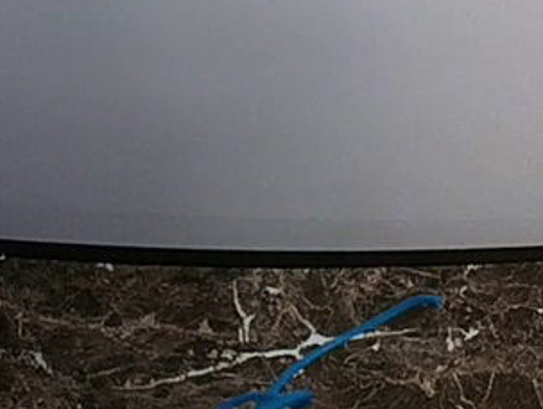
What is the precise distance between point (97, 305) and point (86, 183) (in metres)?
0.118

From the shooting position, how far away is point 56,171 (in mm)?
551

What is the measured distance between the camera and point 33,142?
0.524m

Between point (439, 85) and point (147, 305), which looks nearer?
point (439, 85)

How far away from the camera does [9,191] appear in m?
0.566

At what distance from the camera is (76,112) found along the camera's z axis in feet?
1.651

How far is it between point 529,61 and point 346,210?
23.4 cm

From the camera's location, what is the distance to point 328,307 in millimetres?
603

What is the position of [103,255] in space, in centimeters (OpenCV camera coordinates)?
(-17.5, 5.5, 62.7)

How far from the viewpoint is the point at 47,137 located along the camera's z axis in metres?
0.521

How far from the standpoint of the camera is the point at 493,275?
25.85 inches

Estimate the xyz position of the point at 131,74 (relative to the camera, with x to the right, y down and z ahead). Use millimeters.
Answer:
(-113, -105, 481)

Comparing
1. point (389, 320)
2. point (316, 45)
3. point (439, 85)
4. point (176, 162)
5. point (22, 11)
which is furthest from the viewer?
point (389, 320)

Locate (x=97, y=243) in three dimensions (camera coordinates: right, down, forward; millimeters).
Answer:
(-182, 43, 632)

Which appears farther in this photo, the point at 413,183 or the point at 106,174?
the point at 413,183

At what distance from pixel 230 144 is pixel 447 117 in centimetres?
20.1

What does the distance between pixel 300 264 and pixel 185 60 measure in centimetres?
25.7

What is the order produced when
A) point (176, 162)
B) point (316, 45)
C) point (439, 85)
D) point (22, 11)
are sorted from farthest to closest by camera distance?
1. point (176, 162)
2. point (439, 85)
3. point (316, 45)
4. point (22, 11)

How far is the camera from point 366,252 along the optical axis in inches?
26.46

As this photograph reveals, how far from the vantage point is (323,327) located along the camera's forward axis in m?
0.587

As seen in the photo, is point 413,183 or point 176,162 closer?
point 176,162

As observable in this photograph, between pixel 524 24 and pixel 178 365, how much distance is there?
0.423m

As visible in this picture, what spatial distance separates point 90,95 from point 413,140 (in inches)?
11.59
